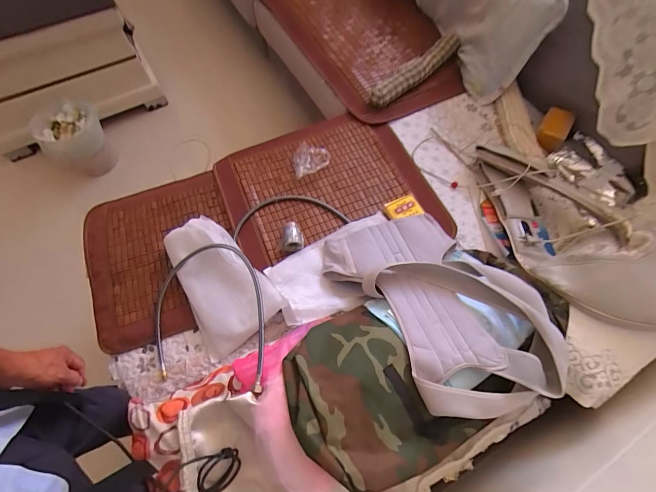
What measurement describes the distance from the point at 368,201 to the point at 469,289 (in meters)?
0.385

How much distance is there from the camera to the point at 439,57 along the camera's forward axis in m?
1.167

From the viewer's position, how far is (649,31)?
0.805 meters

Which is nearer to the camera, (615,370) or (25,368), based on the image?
(25,368)

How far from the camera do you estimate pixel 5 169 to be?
1538 millimetres

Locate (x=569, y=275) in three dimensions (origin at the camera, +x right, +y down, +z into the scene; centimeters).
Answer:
(52.7, 6.4, 72.1)

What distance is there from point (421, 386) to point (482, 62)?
107.1cm

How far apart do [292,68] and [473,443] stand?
1.490m

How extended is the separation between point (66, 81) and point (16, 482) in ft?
6.014

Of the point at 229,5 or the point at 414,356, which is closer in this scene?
the point at 414,356

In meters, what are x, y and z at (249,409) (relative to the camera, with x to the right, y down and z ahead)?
(-0.136, 0.286, 0.577)

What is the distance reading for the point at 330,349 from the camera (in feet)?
2.134

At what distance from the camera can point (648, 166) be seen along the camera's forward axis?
931 millimetres

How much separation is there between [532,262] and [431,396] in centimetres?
44.0

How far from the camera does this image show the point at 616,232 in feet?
2.624

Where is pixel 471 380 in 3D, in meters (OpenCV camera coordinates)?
(0.276, 0.259, 0.636)

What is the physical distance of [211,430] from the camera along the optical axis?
2.040 ft

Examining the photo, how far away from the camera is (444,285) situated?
746 millimetres

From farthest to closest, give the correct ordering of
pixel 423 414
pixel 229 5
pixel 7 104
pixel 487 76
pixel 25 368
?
pixel 229 5 → pixel 7 104 → pixel 487 76 → pixel 423 414 → pixel 25 368

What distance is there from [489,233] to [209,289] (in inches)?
30.60

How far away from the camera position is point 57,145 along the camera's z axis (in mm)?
1319

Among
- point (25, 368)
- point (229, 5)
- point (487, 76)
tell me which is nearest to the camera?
point (25, 368)

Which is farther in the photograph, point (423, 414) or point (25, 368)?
point (423, 414)
